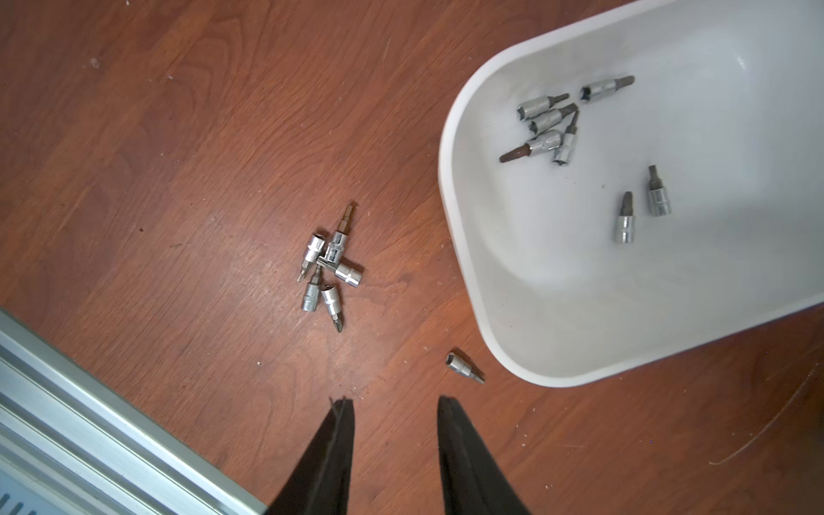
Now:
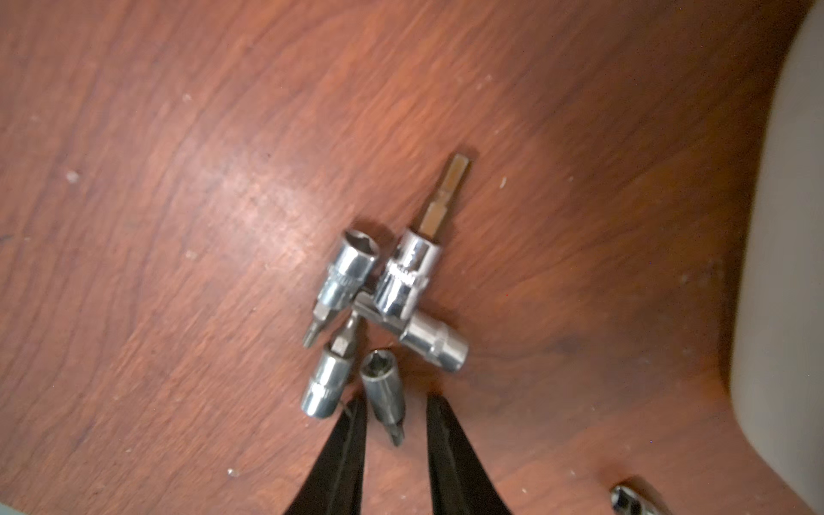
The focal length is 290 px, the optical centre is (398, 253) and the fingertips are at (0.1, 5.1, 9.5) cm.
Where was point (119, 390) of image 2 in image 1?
[211, 316]
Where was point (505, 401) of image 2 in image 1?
[386, 308]
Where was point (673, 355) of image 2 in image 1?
[450, 279]
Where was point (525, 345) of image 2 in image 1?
[389, 279]
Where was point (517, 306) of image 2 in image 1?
[383, 261]
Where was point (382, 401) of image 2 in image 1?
[330, 304]
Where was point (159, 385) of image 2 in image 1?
[231, 311]
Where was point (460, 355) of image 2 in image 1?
[358, 280]
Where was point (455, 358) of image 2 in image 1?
[356, 282]
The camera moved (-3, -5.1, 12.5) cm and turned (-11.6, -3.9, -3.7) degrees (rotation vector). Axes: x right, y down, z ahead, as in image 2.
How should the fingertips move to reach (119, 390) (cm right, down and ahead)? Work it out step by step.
In image 1: (211, 316)
Lens distortion: small
With the camera's turn undone = (211, 316) rotated by (11.6, 3.9, 3.7) degrees = (239, 244)
Parallax in y = 244 - 390 = -146 px
Pixels from centre = 244 - 253 = -9 px
Depth = (focal length * move down - pixels from centre * move ahead) / parallax = (290 * (-5.1) - (-9) * 12.5) / (-146) = (-1479 - (-112.5)) / (-146) = -1366.5 / (-146) = 9.4 cm
Right of the camera ≈ -9.0 cm
Down from the camera ≈ 4.2 cm
From the fingertips = (right, down, depth) - fingertips = (-9.0, 4.2, 9.4) - (0.1, 5.1, 9.5) = (-9.1, -0.9, -0.1) cm
Between the fingers? no
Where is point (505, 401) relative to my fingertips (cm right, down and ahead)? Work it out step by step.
In image 1: (386, 308)
Lens distortion: small
With the camera's turn undone = (386, 308) rotated by (11.6, 3.9, 3.7) degrees = (404, 248)
Parallax in y = 248 - 401 = -153 px
Pixels from centre = 248 - 253 = -5 px
Depth = (focal length * move down - pixels from centre * move ahead) / parallax = (290 * (-5.1) - (-5) * 12.5) / (-153) = (-1479 - (-62.5)) / (-153) = -1416.5 / (-153) = 9.3 cm
Right of the camera ≈ 3.4 cm
Down from the camera ≈ 4.4 cm
From the fingertips = (right, down, depth) - fingertips = (3.4, 4.4, 9.3) - (0.1, 5.1, 9.5) = (3.3, -0.7, -0.2) cm
Between the fingers? maybe
